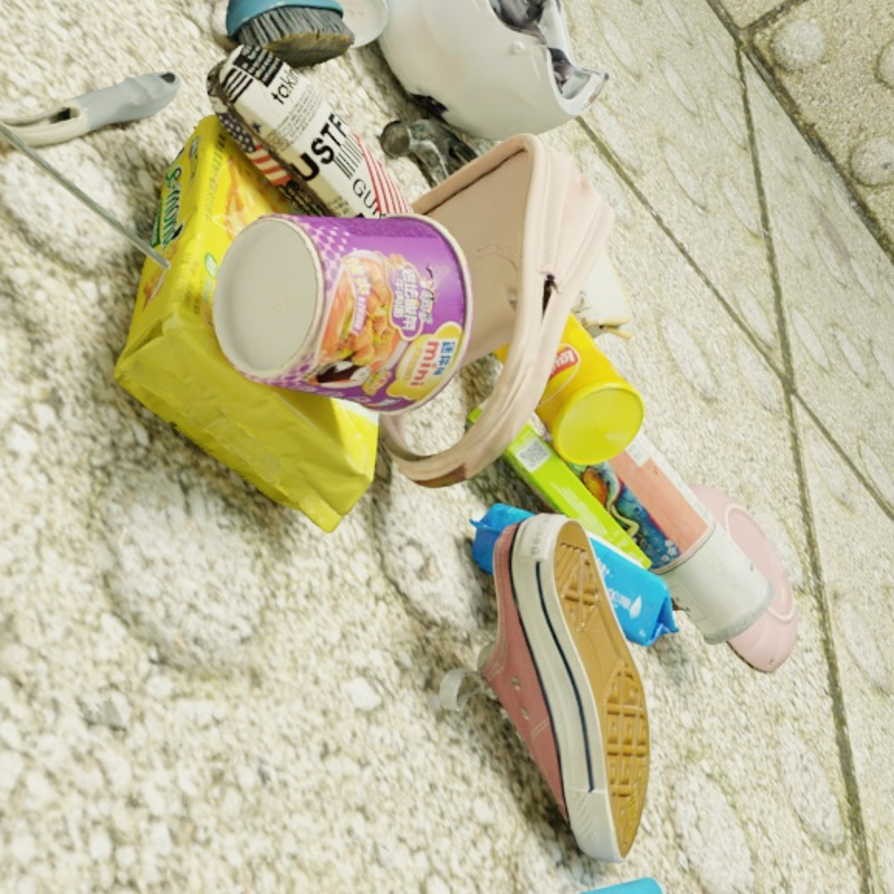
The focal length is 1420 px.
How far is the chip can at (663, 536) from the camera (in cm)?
111.9
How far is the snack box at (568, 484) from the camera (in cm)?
105.8
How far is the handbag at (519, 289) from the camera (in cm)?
94.1
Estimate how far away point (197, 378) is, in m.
0.80
